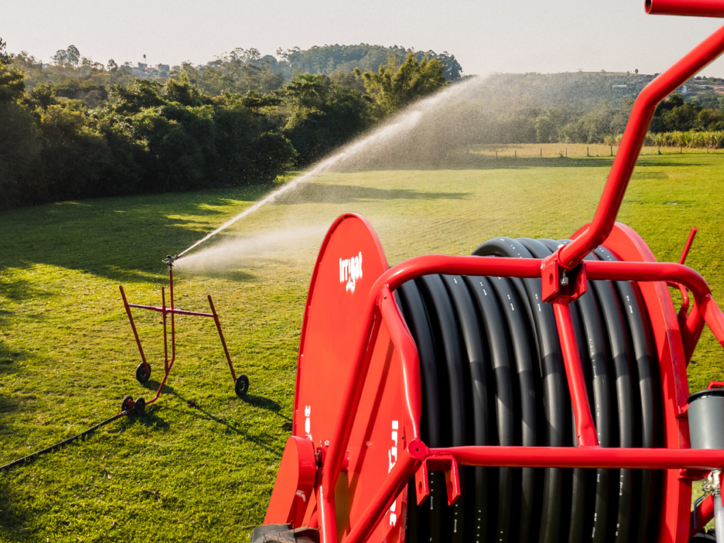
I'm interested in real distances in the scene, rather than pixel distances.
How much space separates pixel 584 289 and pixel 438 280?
764 millimetres

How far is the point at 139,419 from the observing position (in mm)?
6842

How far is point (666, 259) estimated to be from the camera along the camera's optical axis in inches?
577

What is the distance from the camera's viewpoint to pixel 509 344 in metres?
2.49

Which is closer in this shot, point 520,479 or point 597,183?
point 520,479

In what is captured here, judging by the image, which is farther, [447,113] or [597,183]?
[447,113]

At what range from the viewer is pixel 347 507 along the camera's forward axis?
2.81m

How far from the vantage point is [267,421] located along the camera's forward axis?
22.1 ft

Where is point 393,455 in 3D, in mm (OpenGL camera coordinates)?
(107, -615, -2362)

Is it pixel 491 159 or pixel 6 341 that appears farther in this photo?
pixel 491 159

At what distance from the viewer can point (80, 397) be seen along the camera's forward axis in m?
7.47

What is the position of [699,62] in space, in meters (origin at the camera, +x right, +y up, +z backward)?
(0.75, 0.46, -1.52)

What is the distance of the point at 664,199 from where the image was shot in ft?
82.2

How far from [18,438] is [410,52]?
171 feet

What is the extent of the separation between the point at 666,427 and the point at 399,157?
46578 millimetres

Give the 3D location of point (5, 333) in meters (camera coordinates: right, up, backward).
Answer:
(-4.92, -0.85, -9.80)

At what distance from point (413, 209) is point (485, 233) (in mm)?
5220

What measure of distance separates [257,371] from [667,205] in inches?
758

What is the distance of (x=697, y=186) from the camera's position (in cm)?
2880

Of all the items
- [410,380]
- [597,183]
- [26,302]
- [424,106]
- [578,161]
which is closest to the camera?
[410,380]

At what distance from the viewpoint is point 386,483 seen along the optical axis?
1981 mm

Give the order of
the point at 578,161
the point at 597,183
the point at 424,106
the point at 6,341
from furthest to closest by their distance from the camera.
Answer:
the point at 424,106 → the point at 578,161 → the point at 597,183 → the point at 6,341

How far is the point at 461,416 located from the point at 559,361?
0.40 meters
